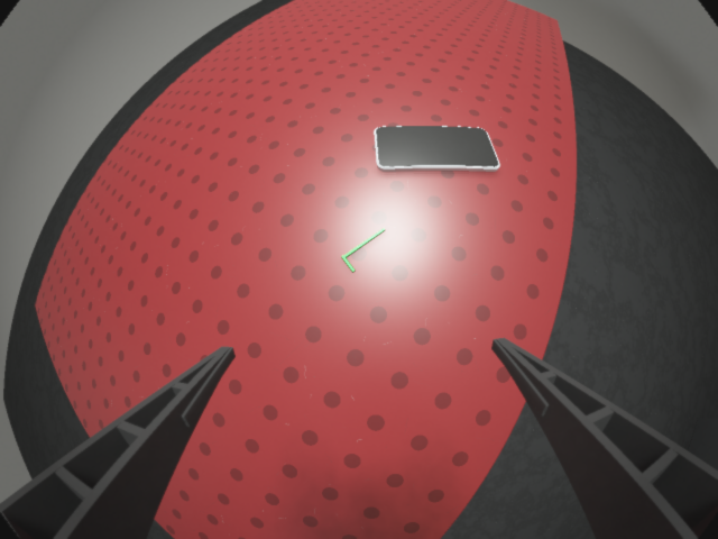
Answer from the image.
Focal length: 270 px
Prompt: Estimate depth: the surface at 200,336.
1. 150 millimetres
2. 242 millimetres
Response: 2

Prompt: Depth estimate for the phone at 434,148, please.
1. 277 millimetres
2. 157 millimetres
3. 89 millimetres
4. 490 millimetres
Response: 1

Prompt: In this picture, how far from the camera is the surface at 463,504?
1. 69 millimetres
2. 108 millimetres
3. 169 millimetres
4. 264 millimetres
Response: 3

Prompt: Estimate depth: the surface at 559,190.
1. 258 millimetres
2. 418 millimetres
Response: 1

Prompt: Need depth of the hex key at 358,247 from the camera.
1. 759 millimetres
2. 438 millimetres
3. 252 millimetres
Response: 3

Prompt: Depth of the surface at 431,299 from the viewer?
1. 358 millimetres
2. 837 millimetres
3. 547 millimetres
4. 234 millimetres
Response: 4

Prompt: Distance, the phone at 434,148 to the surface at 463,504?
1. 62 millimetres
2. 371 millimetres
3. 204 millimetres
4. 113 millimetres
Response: 2

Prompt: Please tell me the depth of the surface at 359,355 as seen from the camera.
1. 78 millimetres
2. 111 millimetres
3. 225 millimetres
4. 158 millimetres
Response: 3

